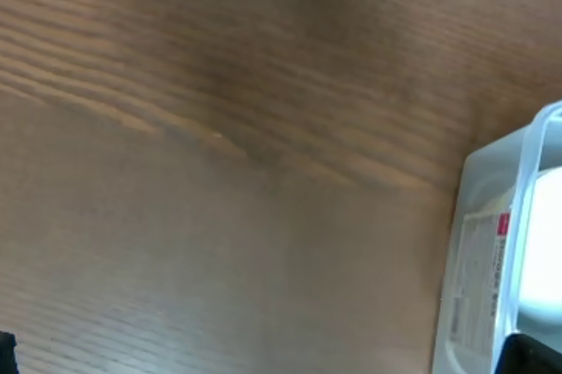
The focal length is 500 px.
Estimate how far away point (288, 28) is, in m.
0.348
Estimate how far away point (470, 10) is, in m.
0.360
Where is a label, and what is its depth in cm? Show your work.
Location: (484, 227)
Edge pixels: (467, 348), (486, 214)
Span in the image = √((486 - 467)² + (348 - 214)²) = 135 px
True span ≈ 7.7 cm
Depth = focal length × true span / span in the image = 500 × 7.7 / 135 = 28.5 cm
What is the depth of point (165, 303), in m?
0.321
